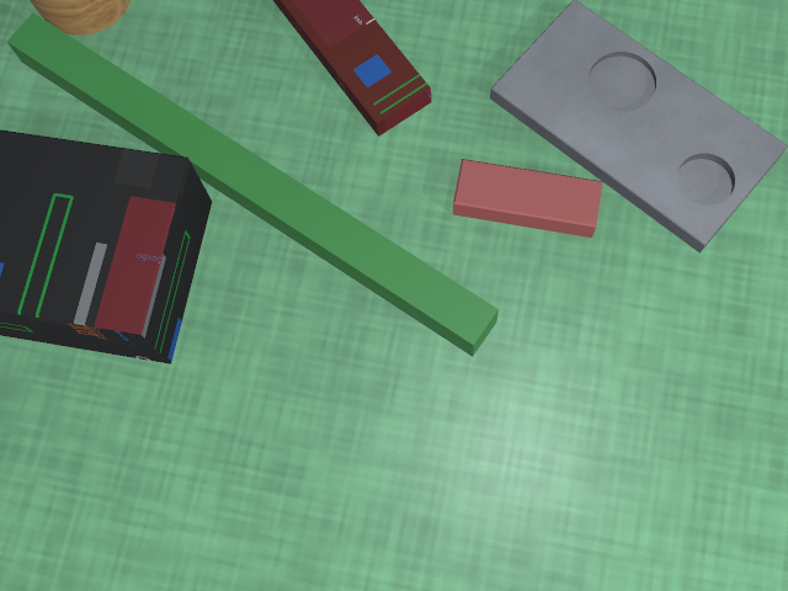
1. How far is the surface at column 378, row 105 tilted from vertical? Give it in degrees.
90
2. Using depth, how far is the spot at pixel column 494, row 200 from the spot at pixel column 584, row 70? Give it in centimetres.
8
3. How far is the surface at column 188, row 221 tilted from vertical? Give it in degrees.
0
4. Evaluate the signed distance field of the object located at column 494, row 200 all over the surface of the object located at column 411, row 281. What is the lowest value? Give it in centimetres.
3
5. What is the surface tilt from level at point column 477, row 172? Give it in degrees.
0
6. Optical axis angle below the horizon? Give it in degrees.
72
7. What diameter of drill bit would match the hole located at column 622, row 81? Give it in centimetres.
3
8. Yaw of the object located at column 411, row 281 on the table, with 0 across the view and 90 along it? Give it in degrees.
35
